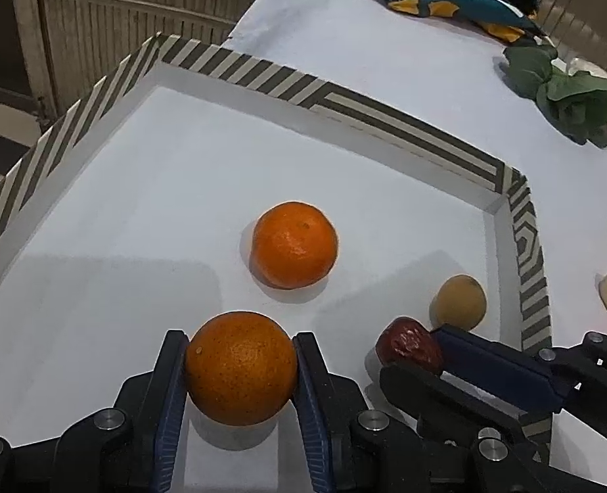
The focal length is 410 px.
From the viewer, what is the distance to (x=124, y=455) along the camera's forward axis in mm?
67

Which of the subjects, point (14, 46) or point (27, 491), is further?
point (14, 46)

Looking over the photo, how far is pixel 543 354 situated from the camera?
0.126m

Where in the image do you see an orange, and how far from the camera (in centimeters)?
(242, 367), 9.7 centimeters

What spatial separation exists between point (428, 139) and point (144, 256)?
158mm

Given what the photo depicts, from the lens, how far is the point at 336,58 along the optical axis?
29.1cm

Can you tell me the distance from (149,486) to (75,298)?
3.95 inches

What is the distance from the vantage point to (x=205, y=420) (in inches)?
5.09

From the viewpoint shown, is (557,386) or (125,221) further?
(125,221)

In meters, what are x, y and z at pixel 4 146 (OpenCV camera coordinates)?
(-1.002, -0.350, 1.073)

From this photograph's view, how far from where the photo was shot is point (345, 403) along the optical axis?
0.294ft

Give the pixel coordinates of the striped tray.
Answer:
(414,129)

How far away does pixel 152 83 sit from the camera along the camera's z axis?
0.209 meters

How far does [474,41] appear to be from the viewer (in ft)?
1.355

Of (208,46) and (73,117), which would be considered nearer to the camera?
(73,117)

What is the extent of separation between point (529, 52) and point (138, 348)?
0.457 meters

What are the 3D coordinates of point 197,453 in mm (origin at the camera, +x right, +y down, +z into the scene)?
(-34, 71, 122)

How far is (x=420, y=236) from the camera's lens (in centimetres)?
20.5

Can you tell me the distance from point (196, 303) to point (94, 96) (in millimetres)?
105
